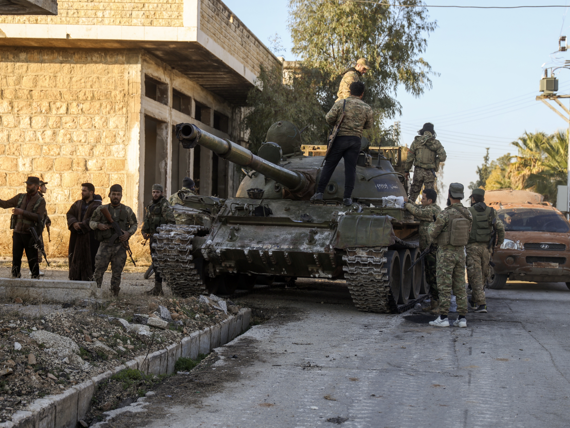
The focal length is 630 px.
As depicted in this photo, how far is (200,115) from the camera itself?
771 inches

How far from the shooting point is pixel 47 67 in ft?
46.2

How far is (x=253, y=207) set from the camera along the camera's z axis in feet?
28.9

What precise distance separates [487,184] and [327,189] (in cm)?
4295

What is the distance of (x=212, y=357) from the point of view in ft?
18.1

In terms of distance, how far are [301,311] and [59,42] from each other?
28.8ft

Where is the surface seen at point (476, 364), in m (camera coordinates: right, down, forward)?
(1.66, 1.30, 5.48)

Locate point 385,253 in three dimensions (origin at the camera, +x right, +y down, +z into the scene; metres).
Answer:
(1.24, 0.49, 7.85)

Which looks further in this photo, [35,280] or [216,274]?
[216,274]

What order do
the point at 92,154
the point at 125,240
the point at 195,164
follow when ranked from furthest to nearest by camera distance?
the point at 195,164 → the point at 92,154 → the point at 125,240

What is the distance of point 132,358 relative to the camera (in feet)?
15.8

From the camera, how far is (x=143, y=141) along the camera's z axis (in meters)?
14.5

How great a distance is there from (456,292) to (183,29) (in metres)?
8.64

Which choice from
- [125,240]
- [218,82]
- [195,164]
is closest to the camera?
[125,240]

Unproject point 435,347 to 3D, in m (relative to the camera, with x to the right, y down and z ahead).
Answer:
(1.47, 1.30, 6.17)

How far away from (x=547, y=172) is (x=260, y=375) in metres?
28.4

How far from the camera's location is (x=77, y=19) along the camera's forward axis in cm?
1337

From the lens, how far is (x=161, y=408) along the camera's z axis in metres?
4.09

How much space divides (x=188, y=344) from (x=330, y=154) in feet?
13.0

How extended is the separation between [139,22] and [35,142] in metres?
3.55

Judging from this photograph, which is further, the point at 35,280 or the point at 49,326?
the point at 35,280

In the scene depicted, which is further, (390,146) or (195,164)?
(195,164)

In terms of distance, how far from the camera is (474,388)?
467 cm
